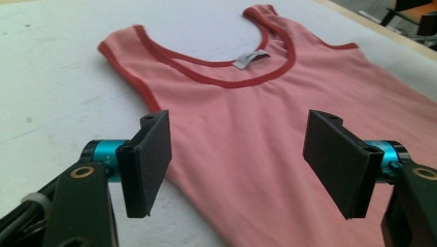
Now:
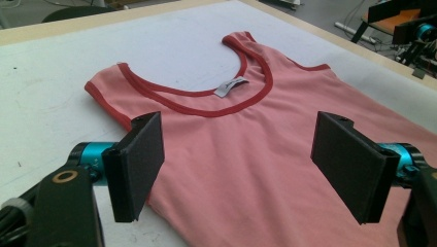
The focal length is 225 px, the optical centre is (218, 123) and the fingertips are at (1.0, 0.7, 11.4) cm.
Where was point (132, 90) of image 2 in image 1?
[147, 54]
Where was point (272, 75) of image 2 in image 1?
[295, 51]
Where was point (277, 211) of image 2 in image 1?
[296, 188]
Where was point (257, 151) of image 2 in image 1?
[276, 126]
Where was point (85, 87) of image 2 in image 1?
[98, 48]
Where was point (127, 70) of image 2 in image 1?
[143, 33]
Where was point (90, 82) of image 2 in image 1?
[104, 43]
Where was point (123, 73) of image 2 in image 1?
[138, 36]
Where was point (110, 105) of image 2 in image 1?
[124, 68]
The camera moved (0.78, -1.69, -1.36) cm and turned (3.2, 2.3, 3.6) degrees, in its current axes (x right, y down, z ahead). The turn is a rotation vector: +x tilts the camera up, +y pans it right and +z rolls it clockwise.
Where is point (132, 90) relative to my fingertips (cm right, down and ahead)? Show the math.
Match in image 1: (147, 54)
Lens distortion: small
With the camera's turn undone = (147, 54) rotated by (-3.2, -2.3, -3.6) degrees = (134, 72)
Shift in y = 72 − 90 = -18 px
Pixels from centre = 72 − 123 = -51 px
Depth = (focal length × move down − pixels from centre × move ahead) ÷ shift = (225 × (-1.69) − (-51) × (-1.36)) ÷ (-18) = (-380.25 − 69.36) ÷ (-18) = -449.61 ÷ (-18) = 25.0 cm
Right of the camera ≈ -9.7 cm
Down from the camera ≈ -3.7 cm
From the fingertips = (right, down, depth) − fingertips = (-9.7, -3.7, 25.0) − (1.0, 0.7, 11.4) = (-10.7, -4.4, 13.6) cm
If I closed now, would that point be between the fingertips? no
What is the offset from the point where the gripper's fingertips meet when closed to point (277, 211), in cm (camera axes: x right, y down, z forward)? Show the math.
Match in image 1: (296, 188)
Lens distortion: small
With the camera's turn undone = (296, 188) rotated by (-3.2, -2.3, -3.6) degrees = (292, 196)
Shift in x = 292 − 277 = 15 px
Pixels from centre = 292 − 218 = 74 px
Depth = (focal length × move right − pixels from centre × move ahead) ÷ shift = (225 × 0.78 − 74 × (-1.36)) ÷ 15 = (175.5 − (-100.64)) ÷ 15 = 276.14 ÷ 15 = 18.4 cm
Right of the camera = (x − centre x) × depth ÷ focal length = (277 − 218) × 18.4 ÷ 225 = 4.8 cm
Down from the camera = (y − centre y) × depth ÷ focal length = (211 − 123) × 18.4 ÷ 225 = 7.2 cm
From the fingertips = (right, down, depth) − fingertips = (4.8, 7.2, 18.4) − (1.0, 0.7, 11.4) = (3.8, 6.5, 7.0) cm
If I closed now, would that point be between the fingertips? no
